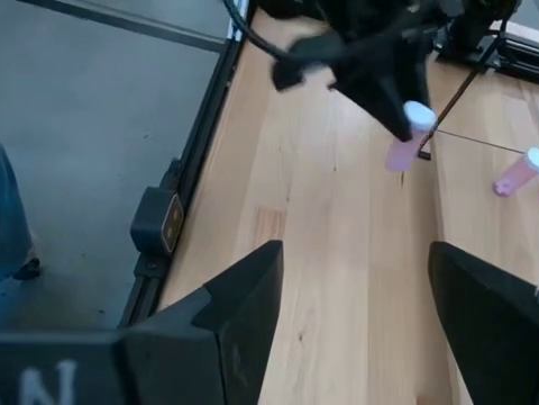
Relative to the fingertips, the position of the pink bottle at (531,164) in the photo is higher.
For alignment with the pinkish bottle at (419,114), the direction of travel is right.
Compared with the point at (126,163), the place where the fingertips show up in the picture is lower.
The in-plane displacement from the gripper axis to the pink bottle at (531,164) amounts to 213 mm to the right and 41 mm down.
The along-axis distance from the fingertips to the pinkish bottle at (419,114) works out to 208 mm.
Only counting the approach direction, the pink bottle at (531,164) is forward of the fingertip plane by 276 mm.
